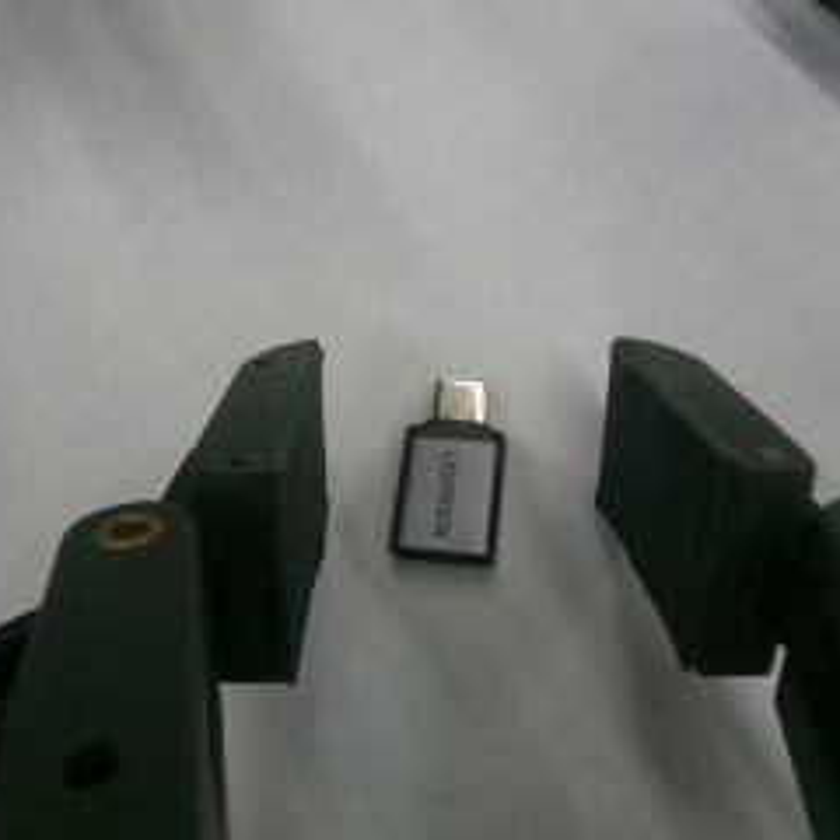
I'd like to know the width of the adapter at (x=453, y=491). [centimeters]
Something like 1.3cm.
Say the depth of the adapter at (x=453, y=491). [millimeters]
It's 102mm away.
